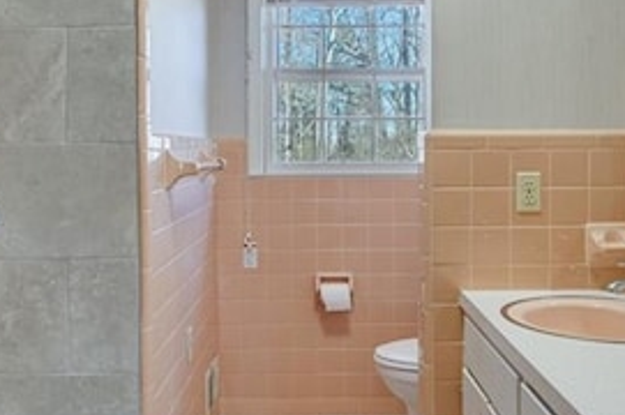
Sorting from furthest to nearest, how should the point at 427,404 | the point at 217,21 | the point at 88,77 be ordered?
the point at 217,21 → the point at 427,404 → the point at 88,77

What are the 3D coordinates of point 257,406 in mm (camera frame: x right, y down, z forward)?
(-246, 898, 3119)

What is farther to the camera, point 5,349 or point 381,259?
point 381,259

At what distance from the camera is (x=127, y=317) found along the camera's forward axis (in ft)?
5.79

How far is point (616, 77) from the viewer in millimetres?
1934

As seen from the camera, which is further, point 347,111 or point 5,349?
point 347,111

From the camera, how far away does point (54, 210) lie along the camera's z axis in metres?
1.75

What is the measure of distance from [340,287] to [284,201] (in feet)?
1.51

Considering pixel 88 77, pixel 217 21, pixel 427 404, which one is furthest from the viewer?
pixel 217 21

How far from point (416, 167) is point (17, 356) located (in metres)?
1.88

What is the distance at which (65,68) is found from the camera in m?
1.72

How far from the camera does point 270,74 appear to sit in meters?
3.09

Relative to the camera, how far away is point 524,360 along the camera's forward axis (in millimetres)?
1358

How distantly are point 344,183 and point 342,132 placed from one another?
0.82 ft

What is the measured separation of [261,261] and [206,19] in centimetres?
110

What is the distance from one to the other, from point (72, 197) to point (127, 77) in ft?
1.11

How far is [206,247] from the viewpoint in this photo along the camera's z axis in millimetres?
2830

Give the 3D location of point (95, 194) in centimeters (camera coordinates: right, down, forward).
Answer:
(-55, -4, 175)

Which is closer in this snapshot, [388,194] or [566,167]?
[566,167]

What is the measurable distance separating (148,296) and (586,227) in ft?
4.14

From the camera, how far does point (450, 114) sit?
1.94 metres

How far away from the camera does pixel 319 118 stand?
3.11m

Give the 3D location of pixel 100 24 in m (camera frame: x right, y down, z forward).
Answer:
(-0.54, -0.47, 1.71)
